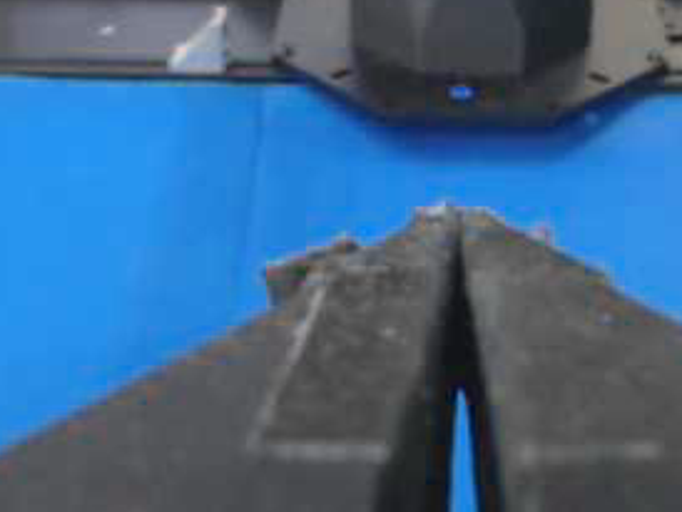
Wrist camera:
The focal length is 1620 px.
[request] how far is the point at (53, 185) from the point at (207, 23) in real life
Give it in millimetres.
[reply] approx. 188 mm
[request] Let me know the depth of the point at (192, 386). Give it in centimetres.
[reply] approx. 10.1 cm
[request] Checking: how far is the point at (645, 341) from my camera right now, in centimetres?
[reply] approx. 11.6 cm
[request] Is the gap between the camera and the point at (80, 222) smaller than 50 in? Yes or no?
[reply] yes
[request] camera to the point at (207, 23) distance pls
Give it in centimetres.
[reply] approx. 88.0 cm
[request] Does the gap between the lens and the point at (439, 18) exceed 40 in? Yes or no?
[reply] no
